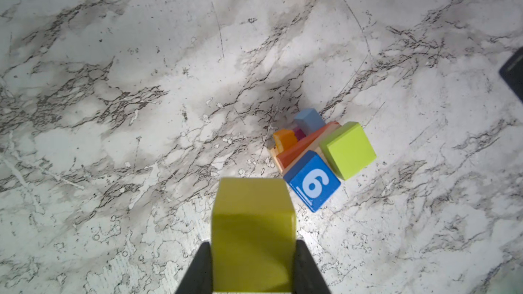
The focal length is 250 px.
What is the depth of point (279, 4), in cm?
26.1
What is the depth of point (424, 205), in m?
0.294
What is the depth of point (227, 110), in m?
0.254
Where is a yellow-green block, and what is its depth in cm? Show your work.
Position in the image: (253, 219)
Opposite edges: (211, 234), (295, 236)
Span in pixels = sqrt((295 - 211)^2 + (236 - 234)^2) = 84 px
Physical span ≈ 2.9 cm
Depth = focal length * physical span / span in pixels = 250 * 2.9 / 84 = 8.6 cm
